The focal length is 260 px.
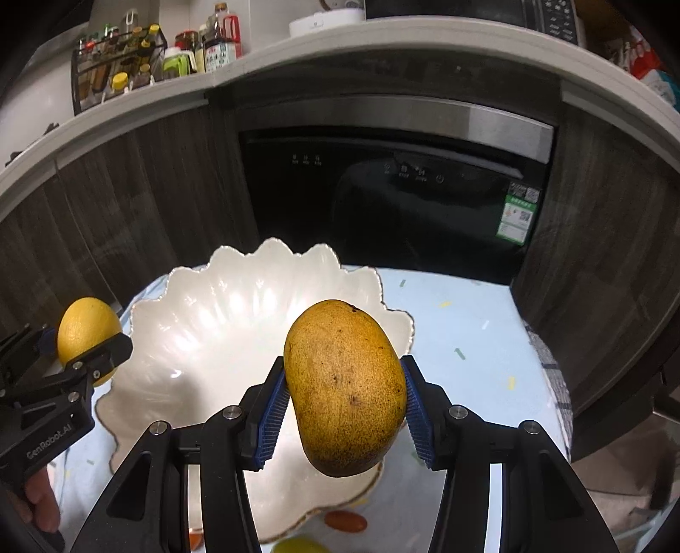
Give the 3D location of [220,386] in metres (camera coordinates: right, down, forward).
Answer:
(-0.121, 0.092, 0.225)

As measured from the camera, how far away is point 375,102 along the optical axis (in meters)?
0.299

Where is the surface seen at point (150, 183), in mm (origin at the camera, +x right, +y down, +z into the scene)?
(-394, -223, 389)

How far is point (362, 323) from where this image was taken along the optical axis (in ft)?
0.353

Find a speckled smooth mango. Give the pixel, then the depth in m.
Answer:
(347, 391), 0.087 m

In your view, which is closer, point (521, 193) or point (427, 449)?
point (427, 449)

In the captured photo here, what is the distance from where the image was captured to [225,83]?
381mm

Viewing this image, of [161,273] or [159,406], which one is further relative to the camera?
[161,273]

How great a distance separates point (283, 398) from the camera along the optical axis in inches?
3.88

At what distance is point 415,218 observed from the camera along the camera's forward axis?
39.2 centimetres

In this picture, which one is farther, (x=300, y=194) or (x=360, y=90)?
(x=300, y=194)

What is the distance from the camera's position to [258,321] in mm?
277

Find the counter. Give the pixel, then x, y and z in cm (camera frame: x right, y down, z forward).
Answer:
(468, 340), at (13.1, 5.1, 25.2)

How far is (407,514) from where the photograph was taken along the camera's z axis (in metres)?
0.139

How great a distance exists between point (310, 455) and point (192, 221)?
23.50 inches

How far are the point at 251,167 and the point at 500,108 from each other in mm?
506

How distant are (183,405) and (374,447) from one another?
0.215 metres

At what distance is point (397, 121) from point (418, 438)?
36.9 cm

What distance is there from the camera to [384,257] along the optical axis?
481 mm
